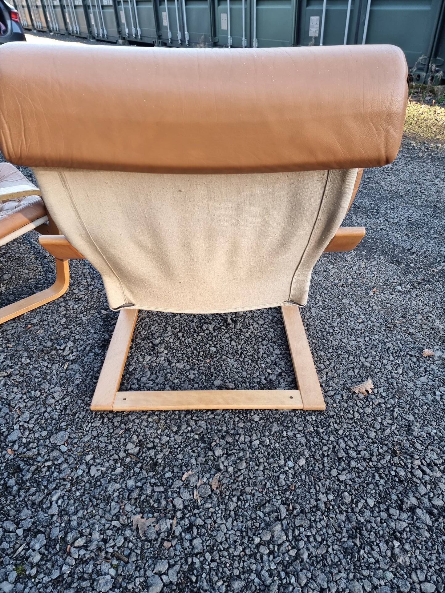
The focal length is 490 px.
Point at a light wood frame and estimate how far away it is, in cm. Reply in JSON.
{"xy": [209, 397], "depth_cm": 125.6}
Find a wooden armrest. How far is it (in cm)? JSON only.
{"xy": [59, 246], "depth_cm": 112.1}
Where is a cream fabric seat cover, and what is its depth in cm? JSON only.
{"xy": [200, 232], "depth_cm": 98.5}
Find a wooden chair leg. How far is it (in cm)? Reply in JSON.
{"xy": [302, 360], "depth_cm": 135.0}
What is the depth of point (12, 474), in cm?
112.4
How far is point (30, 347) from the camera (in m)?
1.458
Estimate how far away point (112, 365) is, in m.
1.331
